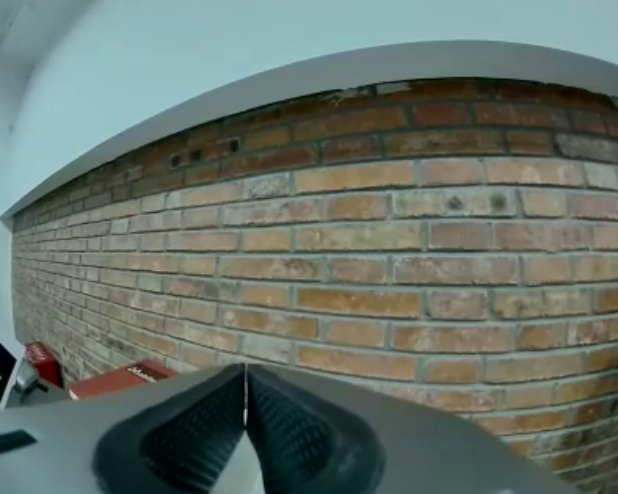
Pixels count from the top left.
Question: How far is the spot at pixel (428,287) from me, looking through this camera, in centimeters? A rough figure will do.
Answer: 41

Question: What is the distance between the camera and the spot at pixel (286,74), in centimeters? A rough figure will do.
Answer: 36

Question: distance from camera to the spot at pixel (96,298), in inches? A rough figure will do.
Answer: 25

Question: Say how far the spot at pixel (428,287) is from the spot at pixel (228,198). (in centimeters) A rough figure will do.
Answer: 44

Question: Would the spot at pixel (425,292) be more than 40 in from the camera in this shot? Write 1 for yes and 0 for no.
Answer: 0

